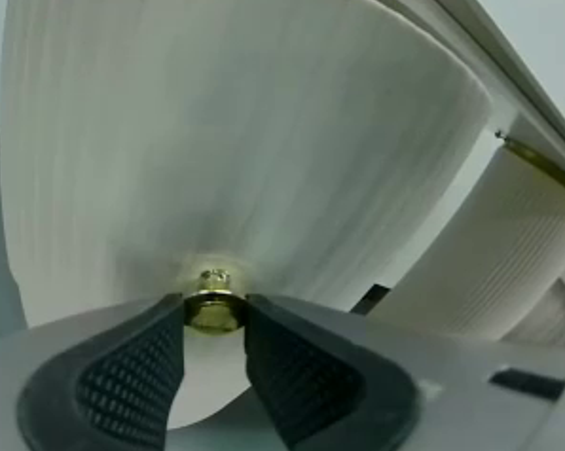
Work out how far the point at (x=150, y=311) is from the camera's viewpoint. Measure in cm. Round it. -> 9 cm
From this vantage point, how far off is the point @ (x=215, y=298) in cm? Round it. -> 10 cm
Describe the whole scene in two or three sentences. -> Two dark gripper fingers with textured inner pads reach in from the bottom and close around a small shiny gold-coloured piece. Behind it is a large, curved, off-white surface with faint lines running along it. A similar ribbed, off-white shape with a gold-coloured edge is on the right, next to pale surfaces.
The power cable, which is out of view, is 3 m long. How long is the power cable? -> 3 m
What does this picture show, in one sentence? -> It shows a close-up of a dark two-fingered gripper at a small gold-coloured metallic piece in front of a large, curved, off-white surface.
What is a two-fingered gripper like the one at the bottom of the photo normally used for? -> It is used for grasping and holding objects.
